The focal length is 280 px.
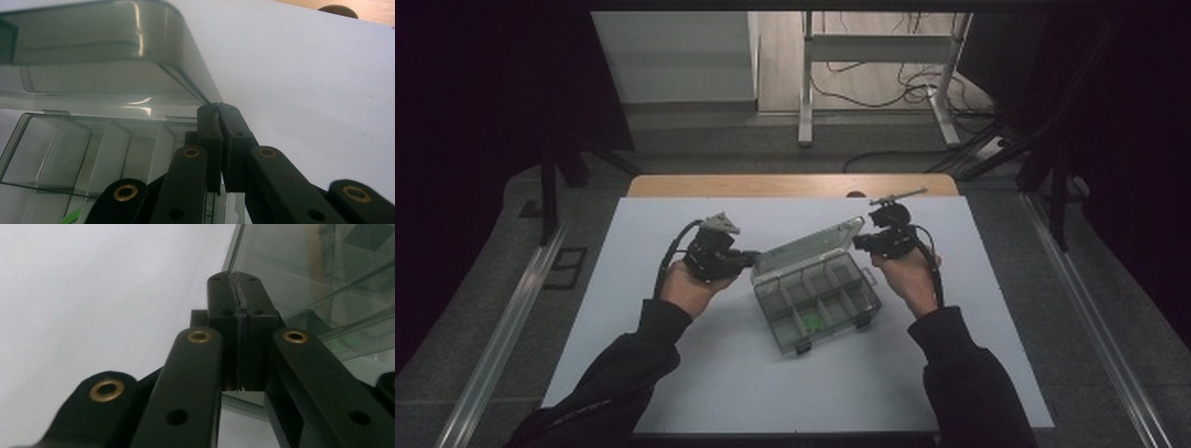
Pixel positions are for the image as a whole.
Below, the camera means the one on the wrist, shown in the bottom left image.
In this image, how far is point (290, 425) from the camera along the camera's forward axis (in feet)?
0.250

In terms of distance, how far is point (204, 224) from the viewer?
0.851 feet

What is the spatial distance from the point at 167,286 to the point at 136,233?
6.4 centimetres

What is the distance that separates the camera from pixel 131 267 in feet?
0.752

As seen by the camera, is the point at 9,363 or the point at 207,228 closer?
the point at 9,363

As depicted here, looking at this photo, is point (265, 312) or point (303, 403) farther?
point (265, 312)

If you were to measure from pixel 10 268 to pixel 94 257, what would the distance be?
0.204 feet

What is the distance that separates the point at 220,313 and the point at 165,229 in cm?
18.7

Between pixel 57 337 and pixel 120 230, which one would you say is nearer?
pixel 57 337

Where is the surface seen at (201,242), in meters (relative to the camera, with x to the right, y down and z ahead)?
(0.004, -0.087, 0.249)

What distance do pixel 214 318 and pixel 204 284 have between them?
143 millimetres

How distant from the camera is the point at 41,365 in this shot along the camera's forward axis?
19.0 cm

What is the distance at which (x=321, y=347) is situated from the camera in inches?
2.97

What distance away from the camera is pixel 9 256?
22.3 cm

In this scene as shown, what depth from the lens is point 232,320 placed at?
90 millimetres

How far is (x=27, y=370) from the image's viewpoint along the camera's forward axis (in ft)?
0.616

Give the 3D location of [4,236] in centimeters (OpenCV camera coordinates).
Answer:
(-16.0, -8.3, 23.1)
